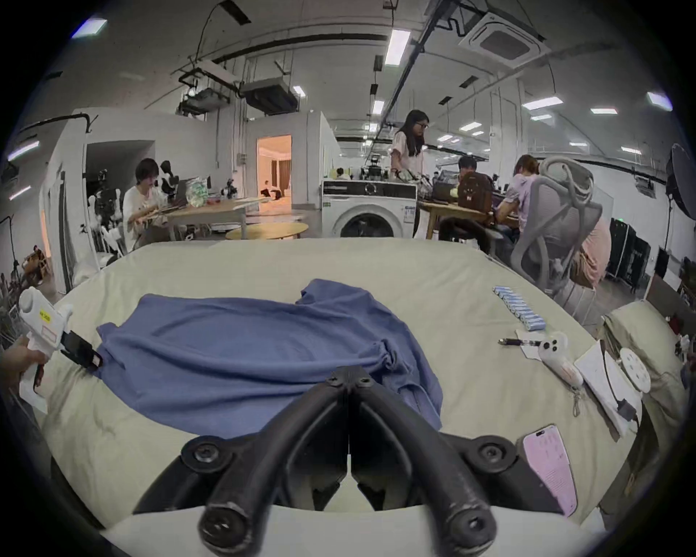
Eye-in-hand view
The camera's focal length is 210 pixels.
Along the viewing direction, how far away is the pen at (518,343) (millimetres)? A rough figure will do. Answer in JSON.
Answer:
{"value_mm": 302}
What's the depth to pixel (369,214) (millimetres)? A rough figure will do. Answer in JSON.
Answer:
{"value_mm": 1228}
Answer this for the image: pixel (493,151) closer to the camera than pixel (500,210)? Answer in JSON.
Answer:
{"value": false}
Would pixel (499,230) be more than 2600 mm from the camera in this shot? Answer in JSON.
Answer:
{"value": false}
